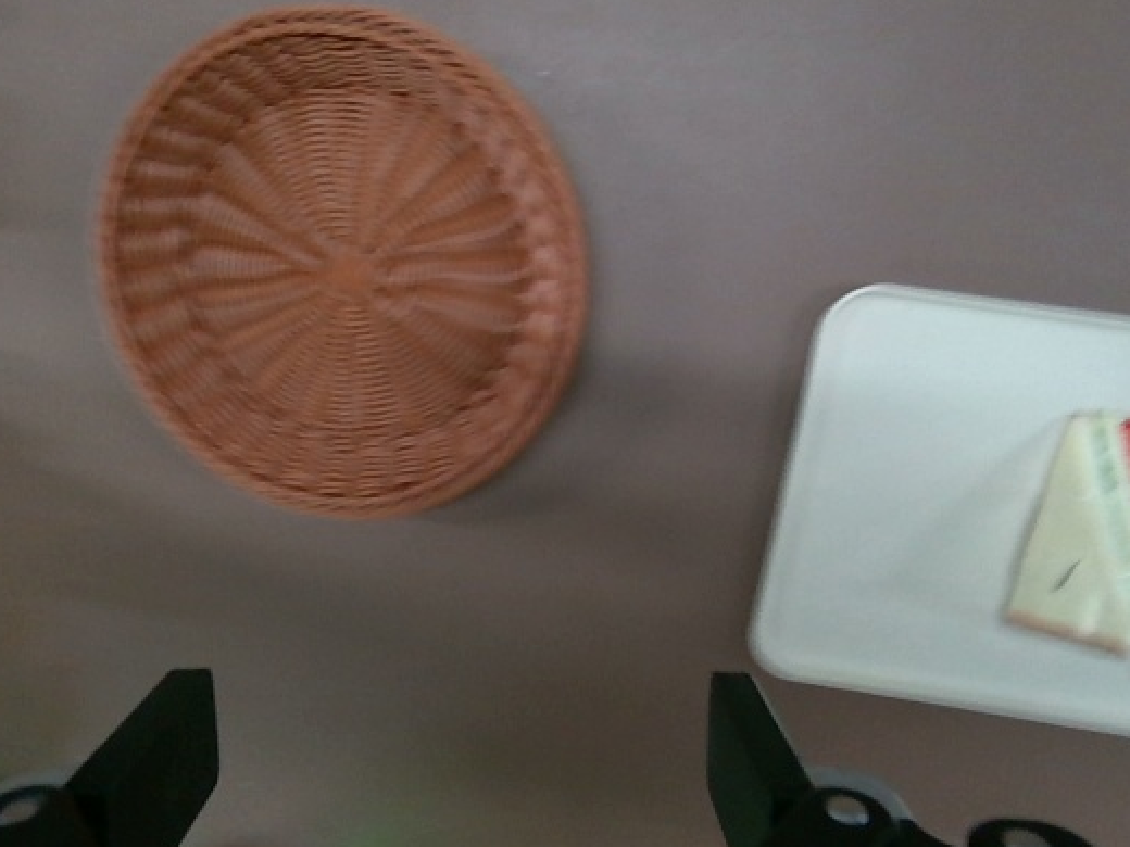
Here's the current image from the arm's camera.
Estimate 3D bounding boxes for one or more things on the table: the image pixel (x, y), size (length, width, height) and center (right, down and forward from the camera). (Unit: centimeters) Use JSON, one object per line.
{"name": "brown wicker basket", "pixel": [342, 261], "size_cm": [28.1, 28.1, 6.0], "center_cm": [-13.0, -9.0, 50.3]}

